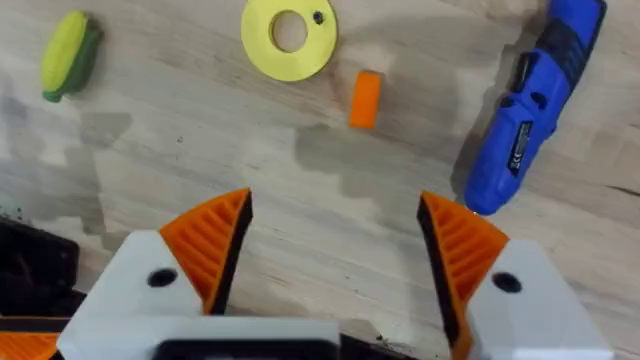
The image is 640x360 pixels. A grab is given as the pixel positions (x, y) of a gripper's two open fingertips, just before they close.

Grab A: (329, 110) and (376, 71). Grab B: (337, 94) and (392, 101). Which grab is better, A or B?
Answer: B

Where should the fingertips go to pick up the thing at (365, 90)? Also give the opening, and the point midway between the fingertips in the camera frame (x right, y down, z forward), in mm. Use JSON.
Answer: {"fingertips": [[340, 94], [389, 101]], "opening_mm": 42, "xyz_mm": [34, -64, 308]}

